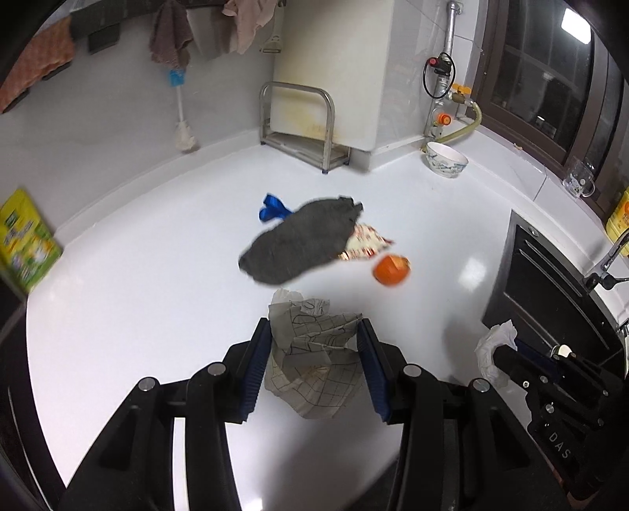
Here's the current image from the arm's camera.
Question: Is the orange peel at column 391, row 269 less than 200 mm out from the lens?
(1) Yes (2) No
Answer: (2)

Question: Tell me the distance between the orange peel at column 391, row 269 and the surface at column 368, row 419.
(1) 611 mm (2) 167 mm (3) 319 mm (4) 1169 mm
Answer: (2)

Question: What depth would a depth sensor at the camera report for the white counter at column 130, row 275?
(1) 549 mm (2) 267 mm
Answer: (2)

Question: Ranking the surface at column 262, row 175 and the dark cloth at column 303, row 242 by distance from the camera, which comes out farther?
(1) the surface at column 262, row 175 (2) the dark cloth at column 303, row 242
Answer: (1)

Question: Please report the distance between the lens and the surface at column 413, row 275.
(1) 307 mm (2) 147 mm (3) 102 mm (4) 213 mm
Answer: (1)

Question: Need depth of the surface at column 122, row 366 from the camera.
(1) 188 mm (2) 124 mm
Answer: (1)

